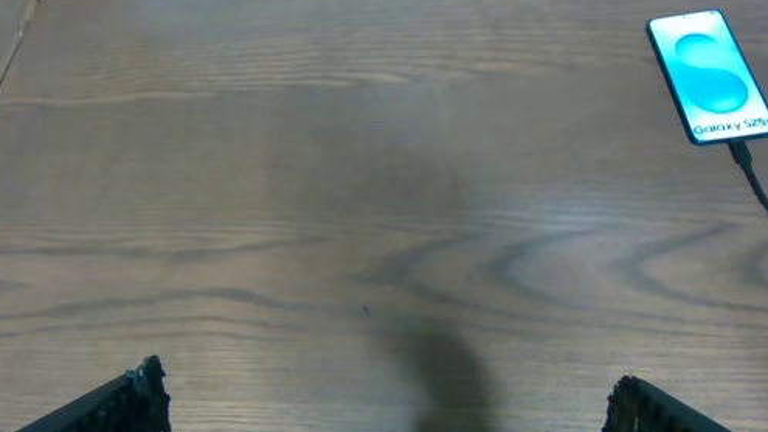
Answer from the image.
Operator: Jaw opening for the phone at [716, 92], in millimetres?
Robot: 82 mm.
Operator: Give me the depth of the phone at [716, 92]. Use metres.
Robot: 0.482 m.
